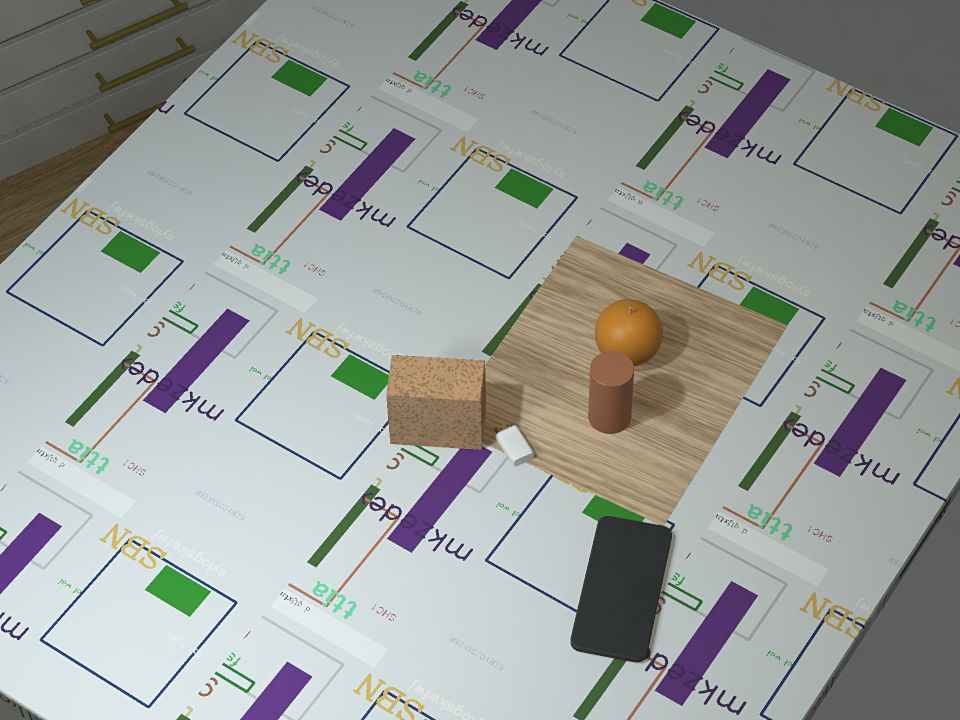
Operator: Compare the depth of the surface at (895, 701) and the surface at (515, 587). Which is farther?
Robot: surface at (895, 701)
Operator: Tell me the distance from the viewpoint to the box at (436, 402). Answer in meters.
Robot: 2.3
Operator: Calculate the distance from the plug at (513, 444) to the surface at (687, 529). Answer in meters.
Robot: 0.2
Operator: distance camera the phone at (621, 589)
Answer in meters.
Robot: 2.3
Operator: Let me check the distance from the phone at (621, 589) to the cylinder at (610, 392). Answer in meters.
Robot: 0.2
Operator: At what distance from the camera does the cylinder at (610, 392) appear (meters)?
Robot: 2.3
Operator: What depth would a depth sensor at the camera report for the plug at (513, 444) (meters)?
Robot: 2.4
